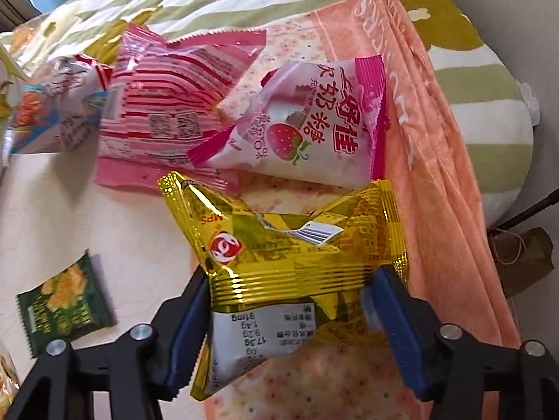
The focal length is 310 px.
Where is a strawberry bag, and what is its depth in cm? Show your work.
Location: (308, 132)
Endpoints: (288, 178), (290, 62)
Apparent size = sqrt((290 - 288)^2 + (178 - 62)^2) = 116 px
True size ≈ 6.3 cm
Depth = focal length * true size / apparent size = 310 * 6.3 / 116 = 16.8 cm
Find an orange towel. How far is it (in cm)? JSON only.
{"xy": [433, 162], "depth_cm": 13.1}
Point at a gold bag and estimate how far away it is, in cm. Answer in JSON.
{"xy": [288, 263], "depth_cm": 10.4}
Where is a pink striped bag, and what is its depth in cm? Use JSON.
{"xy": [168, 102], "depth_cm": 15.3}
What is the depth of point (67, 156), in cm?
21.6
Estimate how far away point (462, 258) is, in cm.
10.7
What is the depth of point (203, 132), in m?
0.160
